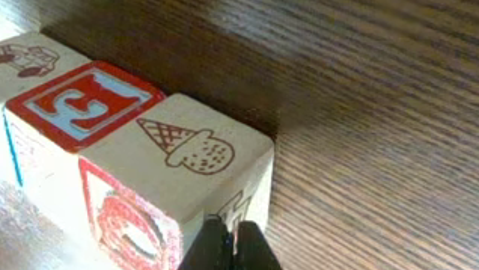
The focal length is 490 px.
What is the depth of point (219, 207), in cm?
9.8
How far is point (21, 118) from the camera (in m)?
0.112
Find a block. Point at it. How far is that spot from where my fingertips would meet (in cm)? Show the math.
Where the fingertips would meet: pixel (226, 244), depth ≈ 9.5 cm
Block: pixel (173, 166), depth ≈ 10.0 cm
Forward = object depth − fingertip depth = 10.0 − 9.5 = 0.5 cm
Right of the fingertips ≈ -1.1 cm
Down from the fingertips ≈ -1.4 cm
Straight-line distance = √(forward² + right² + down²) = √(0.5² + (-1.1)² + (-1.4)²) = 1.8 cm
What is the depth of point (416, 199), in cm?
9.5
